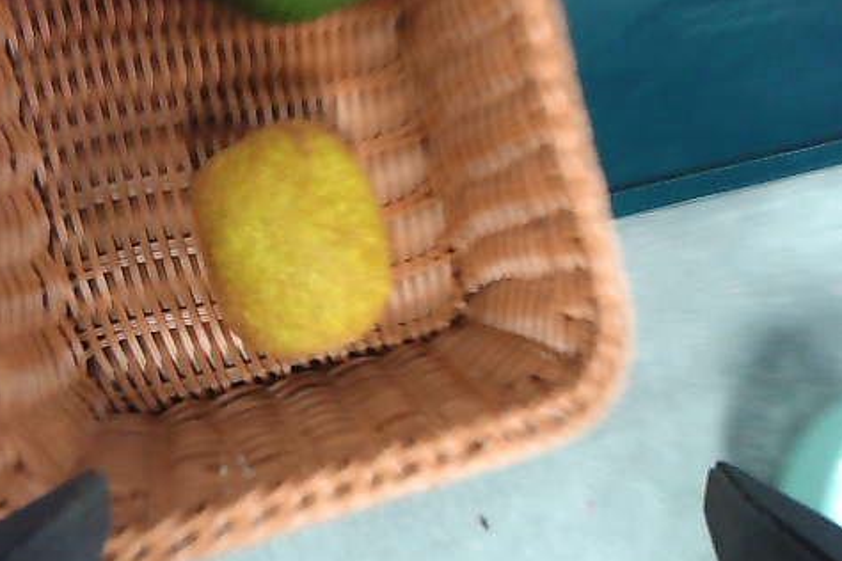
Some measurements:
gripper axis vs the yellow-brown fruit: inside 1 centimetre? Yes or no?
No.
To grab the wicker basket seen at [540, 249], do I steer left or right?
Right.
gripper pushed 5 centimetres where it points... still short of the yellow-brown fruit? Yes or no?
Yes.
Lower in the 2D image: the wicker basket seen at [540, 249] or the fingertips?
The fingertips.
